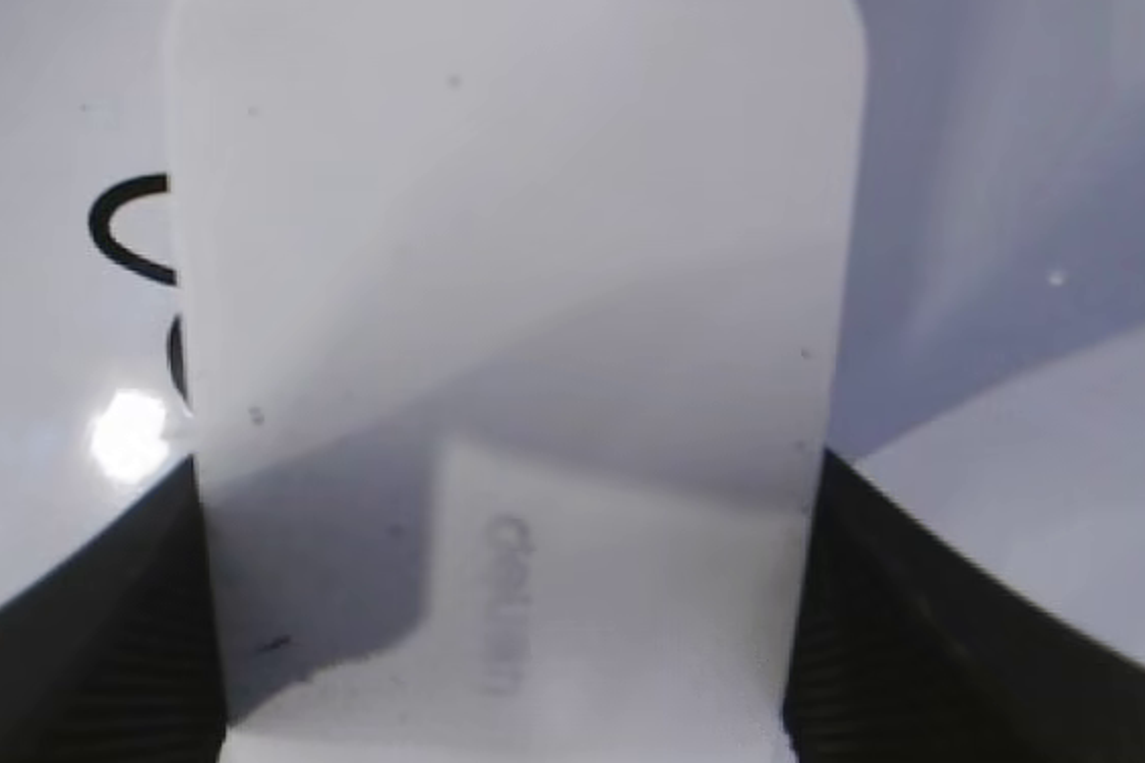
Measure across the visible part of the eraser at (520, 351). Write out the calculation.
Real size ~ 6.2 cm
Edges: (186, 351), (834, 351)
Size in pixels = 834 - 186 = 648 px
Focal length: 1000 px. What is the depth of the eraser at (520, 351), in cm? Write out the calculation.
Distance from the camera = focal length * real size / size in pixels = 1000 * 6.2 / 648 = 9.6 cm
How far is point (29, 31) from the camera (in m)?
0.115
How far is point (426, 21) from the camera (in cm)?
8.7
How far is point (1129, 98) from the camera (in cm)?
11.3
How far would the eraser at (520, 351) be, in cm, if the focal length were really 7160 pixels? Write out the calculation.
Distance from the camera = focal length * real size / size in pixels = 7160 * 6.2 / 648 = 68.5 cm
